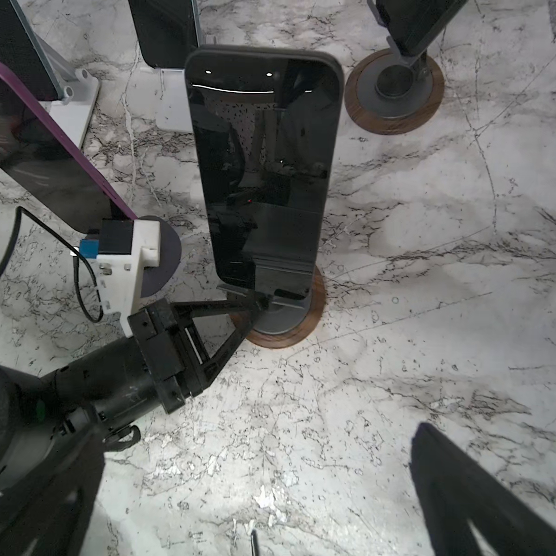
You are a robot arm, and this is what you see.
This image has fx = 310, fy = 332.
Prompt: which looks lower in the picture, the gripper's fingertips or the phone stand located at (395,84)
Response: the gripper's fingertips

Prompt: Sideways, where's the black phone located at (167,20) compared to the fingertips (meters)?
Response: left 0.089

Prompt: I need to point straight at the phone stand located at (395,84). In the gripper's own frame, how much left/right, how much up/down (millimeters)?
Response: right 137 / up 104

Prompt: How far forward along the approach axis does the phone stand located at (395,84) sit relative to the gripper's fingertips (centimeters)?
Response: 29.5

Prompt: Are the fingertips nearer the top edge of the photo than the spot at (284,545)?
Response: yes

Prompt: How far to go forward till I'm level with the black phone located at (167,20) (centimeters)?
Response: 30.8

